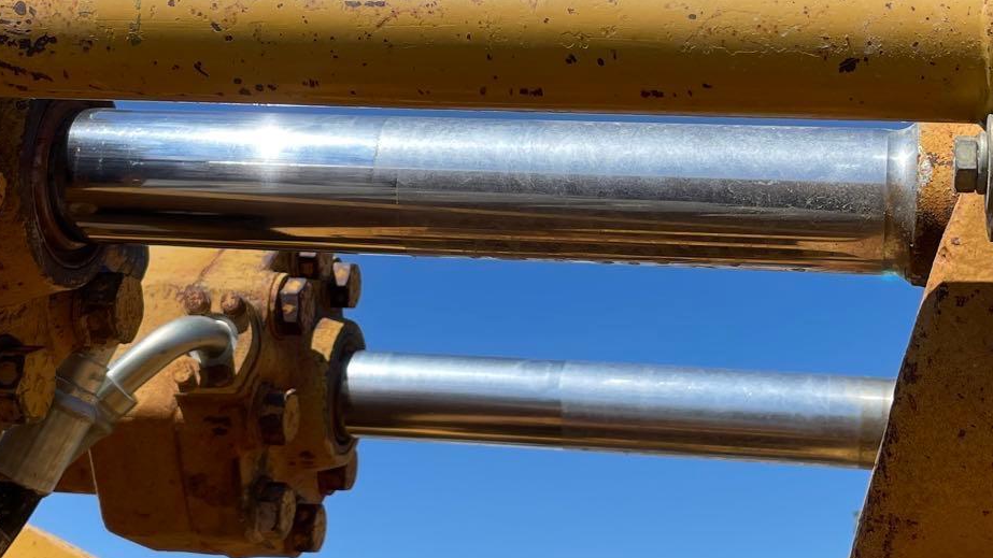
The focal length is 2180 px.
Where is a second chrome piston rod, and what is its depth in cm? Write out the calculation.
Position in the image: (494, 185)
Edges: (55, 172), (913, 198)
Size in the image = sqrt((913 - 55)**2 + (198 - 172)**2) = 858 px
True size ~ 38.5 cm
Distance from the camera = focal length * true size / size in the image = 2180 * 38.5 / 858 = 97.8 cm
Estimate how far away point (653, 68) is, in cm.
83.6
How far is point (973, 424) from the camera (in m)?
0.855
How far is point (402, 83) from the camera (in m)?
0.856
